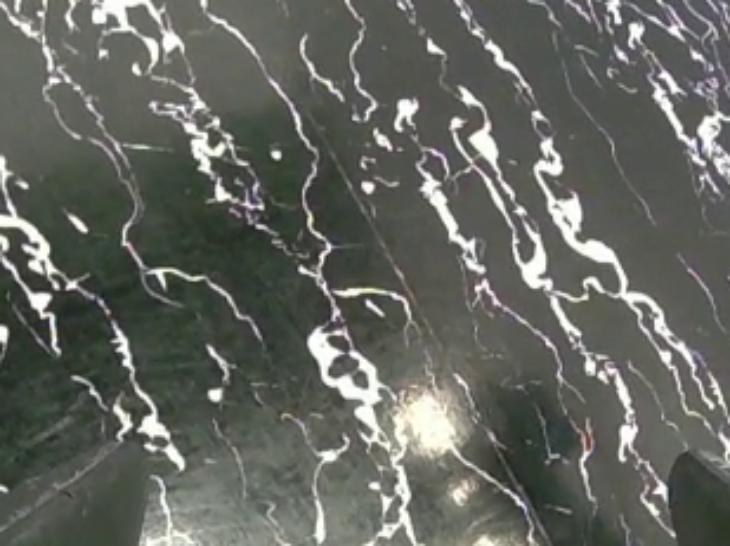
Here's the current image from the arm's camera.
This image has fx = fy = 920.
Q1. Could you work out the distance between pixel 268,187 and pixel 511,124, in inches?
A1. Estimated: 6.1 inches.

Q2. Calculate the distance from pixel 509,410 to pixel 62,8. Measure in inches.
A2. The distance is about 11.3 inches.

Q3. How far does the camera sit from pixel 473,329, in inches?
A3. I'd estimate 18.4 inches.

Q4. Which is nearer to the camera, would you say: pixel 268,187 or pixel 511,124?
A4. I'd say pixel 268,187.

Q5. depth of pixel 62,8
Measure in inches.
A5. About 17.6 inches from the camera.

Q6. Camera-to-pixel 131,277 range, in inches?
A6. 16.2 inches, roughly.

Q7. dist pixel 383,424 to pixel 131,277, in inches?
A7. Approximately 5.2 inches.

